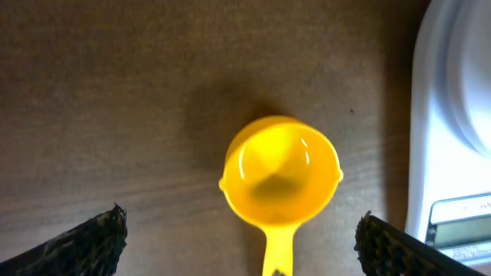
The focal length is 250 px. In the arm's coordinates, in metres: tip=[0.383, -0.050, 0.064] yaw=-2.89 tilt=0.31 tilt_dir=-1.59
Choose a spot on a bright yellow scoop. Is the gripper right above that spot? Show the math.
Bright yellow scoop: pixel (281, 177)
Going straight down, the gripper lands at: (236, 183)
Offset right in the image: about 0.030 m
Offset up in the image: about -0.003 m
Image right, in the arm's axes = (cos(yaw), sin(yaw)) = (cos(-2.89), sin(-2.89)) = (-0.969, -0.249)
Image up, in the arm's axes = (-sin(yaw), cos(yaw)) = (0.249, -0.969)
Move = offset right * image right + offset up * image up = 0.030 * (-0.969, -0.249) + (-0.003) * (0.249, -0.969) = (-0.030, -0.005) m
Goal = tip + move = (0.383, -0.050) + (-0.030, -0.005) = (0.353, -0.055) m
Distance to move = sqrt((-0.030)^2 + (-0.005)^2) = 0.030 m
Lined up (within 0.02 m)? 0.030 >= 0.02, so no
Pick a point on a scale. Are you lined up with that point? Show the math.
Scale: pixel (449, 208)
Going straight down, the gripper lands at: (236, 183)
Offset right in the image: about 0.141 m
Offset up in the image: about -0.021 m
Image right, in the arm's axes = (cos(yaw), sin(yaw)) = (cos(-2.89), sin(-2.89)) = (-0.969, -0.249)
Image up, in the arm's axes = (-sin(yaw), cos(yaw)) = (0.249, -0.969)
Move = offset right * image right + offset up * image up = 0.141 * (-0.969, -0.249) + (-0.021) * (0.249, -0.969) = (-0.142, -0.015) m
Goal = tip + move = (0.383, -0.050) + (-0.142, -0.015) = (0.241, -0.065) m
Distance to move = sqrt((-0.142)^2 + (-0.015)^2) = 0.143 m
Lined up (within 0.02 m)? 0.143 >= 0.02, so no
